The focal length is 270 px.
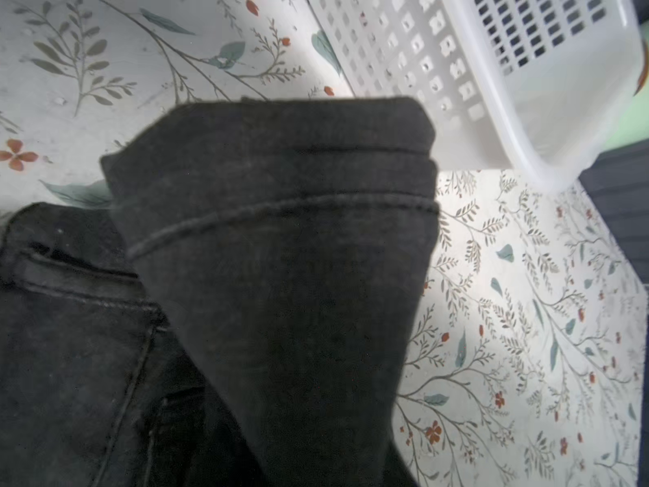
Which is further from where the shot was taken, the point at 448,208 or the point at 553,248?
the point at 553,248

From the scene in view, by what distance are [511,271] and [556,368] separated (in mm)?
128

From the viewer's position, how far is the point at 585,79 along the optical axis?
0.21 metres

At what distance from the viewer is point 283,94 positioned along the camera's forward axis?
188 millimetres

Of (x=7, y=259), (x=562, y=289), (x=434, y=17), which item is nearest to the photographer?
(x=7, y=259)

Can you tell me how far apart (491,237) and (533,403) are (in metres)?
0.17

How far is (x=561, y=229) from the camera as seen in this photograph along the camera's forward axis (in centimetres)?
36.9

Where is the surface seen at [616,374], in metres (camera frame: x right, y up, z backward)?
(0.423, -0.176, -0.398)

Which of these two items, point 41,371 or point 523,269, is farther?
point 523,269

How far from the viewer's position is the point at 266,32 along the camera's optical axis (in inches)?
7.35

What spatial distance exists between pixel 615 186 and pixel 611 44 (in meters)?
0.33

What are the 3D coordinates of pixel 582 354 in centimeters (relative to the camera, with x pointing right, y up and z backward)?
(33.4, -13.4, -35.5)

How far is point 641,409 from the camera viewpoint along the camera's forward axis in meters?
0.42

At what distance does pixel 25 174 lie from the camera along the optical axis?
12.0cm

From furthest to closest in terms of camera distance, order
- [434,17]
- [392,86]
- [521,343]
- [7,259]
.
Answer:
1. [521,343]
2. [392,86]
3. [434,17]
4. [7,259]

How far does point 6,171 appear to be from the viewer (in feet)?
0.38

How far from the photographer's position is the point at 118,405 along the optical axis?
93 millimetres

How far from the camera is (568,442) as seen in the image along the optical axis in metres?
0.31

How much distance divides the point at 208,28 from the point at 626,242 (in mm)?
713

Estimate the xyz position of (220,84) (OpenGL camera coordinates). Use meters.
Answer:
(-0.064, 0.092, -0.168)

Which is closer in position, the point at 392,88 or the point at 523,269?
the point at 392,88

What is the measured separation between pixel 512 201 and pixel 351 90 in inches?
9.28

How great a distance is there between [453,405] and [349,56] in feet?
0.63
